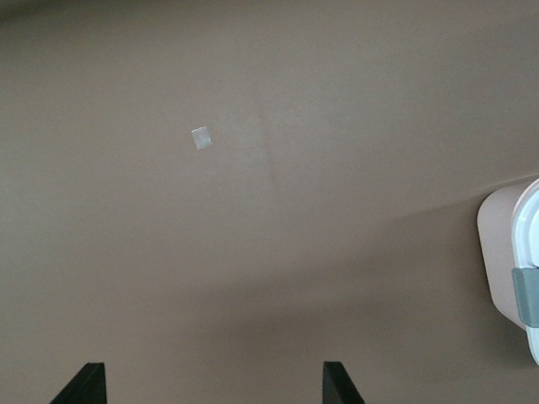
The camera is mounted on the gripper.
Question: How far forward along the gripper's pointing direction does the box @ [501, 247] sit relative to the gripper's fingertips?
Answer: 10.4 inches or so.

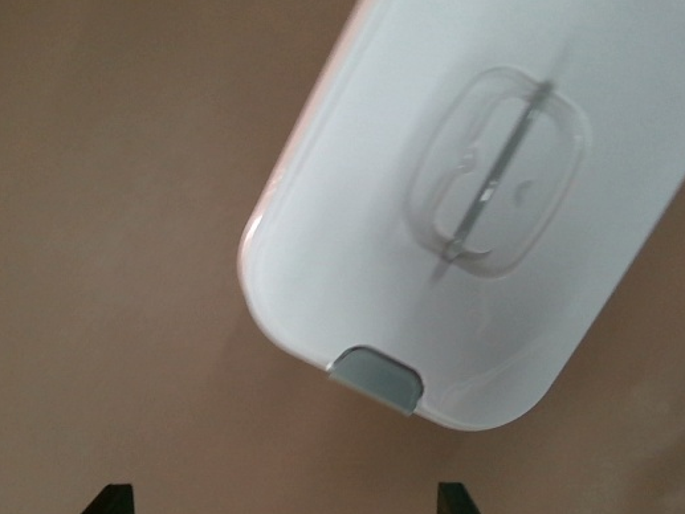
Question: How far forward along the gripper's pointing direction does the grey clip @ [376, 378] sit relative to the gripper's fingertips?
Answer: 6.5 inches or so.

